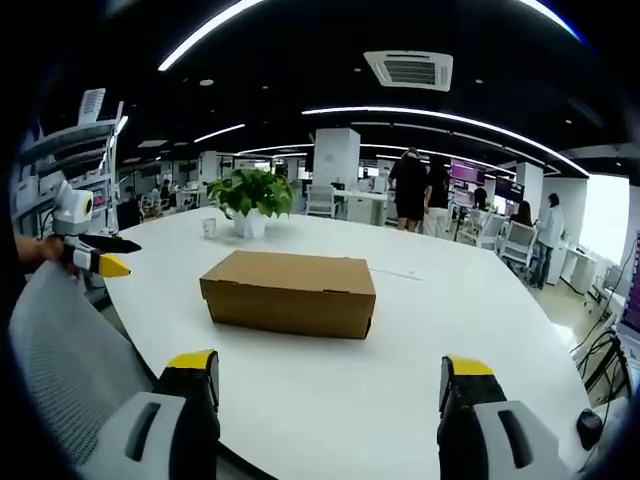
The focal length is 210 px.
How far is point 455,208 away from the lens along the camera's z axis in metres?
3.318

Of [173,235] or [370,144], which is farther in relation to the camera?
[370,144]

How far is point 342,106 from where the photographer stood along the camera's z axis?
11.433 feet

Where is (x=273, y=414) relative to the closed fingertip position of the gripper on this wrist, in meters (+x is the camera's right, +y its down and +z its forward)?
(-0.079, 0.137, 0.073)

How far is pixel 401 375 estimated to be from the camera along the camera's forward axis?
0.880ft

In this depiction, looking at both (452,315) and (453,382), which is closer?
(453,382)

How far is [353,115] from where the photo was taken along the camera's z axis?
429.5cm

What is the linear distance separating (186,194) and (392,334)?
590.0 centimetres

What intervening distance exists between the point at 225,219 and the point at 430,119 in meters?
4.951

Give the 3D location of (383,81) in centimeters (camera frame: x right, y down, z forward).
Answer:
(72.4, -235.1, 201.8)

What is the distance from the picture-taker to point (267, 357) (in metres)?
0.292

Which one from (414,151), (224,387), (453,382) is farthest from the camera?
(414,151)

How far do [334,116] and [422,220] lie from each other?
11.890 ft

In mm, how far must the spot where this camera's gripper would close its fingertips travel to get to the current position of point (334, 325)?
218

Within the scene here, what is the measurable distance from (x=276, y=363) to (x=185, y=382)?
0.797ft

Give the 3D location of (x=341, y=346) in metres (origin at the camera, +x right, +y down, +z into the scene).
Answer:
(0.021, 0.147, 0.329)

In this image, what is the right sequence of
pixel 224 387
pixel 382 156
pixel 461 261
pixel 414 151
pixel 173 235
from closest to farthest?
pixel 224 387 → pixel 461 261 → pixel 173 235 → pixel 414 151 → pixel 382 156

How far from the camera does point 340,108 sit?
3539 millimetres

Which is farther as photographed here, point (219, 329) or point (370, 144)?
point (370, 144)

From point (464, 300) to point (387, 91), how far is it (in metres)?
3.898

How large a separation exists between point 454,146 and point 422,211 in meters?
4.279

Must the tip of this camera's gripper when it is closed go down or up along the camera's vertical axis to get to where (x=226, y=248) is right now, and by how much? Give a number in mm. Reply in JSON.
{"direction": "up", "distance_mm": 90}

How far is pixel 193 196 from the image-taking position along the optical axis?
4512 millimetres

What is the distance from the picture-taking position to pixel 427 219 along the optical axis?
104.72 inches

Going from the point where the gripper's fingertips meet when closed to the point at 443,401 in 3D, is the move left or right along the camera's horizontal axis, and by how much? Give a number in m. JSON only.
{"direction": "right", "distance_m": 0.039}

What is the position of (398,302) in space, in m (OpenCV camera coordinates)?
(0.160, 0.103, 0.462)

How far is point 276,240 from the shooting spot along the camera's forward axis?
2.773 feet
